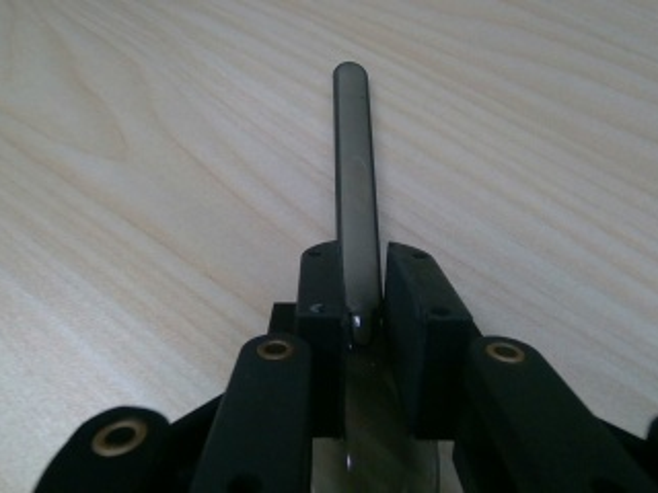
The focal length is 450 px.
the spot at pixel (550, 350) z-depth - 4 inches
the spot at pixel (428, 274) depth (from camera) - 3 inches
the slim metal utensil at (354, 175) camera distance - 5 inches
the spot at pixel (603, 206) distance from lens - 5 inches
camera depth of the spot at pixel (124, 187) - 5 inches
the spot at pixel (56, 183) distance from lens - 5 inches
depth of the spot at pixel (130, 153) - 5 inches
